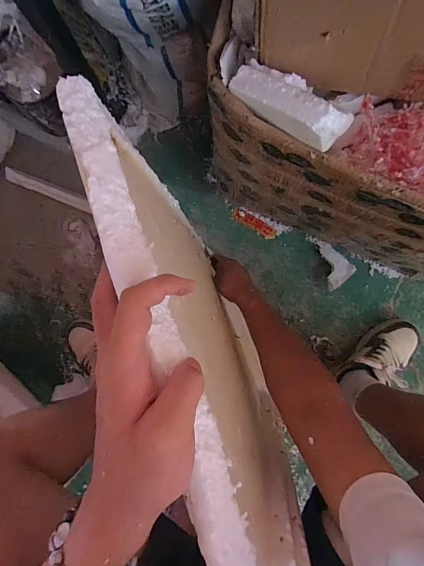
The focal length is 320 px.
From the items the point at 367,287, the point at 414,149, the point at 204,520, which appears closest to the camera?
the point at 204,520

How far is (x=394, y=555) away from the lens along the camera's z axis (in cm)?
23.3

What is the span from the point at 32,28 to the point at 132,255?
611mm

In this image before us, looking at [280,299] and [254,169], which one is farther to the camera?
[280,299]

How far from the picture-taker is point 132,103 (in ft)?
2.616

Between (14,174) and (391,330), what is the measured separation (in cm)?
102.7

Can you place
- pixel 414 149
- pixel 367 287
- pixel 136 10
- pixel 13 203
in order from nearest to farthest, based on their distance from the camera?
pixel 414 149 < pixel 136 10 < pixel 367 287 < pixel 13 203

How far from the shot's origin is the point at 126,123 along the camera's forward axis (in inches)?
32.27

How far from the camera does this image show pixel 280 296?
2.620 ft

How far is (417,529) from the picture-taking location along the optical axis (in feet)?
0.826

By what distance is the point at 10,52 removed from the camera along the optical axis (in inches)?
27.09

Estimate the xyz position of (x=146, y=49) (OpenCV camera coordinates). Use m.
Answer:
(-0.130, -0.464, 0.633)

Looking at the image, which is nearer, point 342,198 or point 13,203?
point 342,198

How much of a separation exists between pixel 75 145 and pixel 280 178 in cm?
37.1

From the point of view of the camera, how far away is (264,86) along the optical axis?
0.386m

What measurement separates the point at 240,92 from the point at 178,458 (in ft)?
1.345

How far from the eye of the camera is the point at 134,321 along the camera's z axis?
0.198 metres

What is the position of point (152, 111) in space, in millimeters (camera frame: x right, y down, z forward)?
(-152, -439, 813)

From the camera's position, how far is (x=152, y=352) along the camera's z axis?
208 mm

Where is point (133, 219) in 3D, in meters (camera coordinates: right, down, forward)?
(-0.061, -0.050, 0.248)

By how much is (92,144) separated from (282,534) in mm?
369

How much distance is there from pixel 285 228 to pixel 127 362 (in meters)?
0.675

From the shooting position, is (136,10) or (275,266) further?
(275,266)
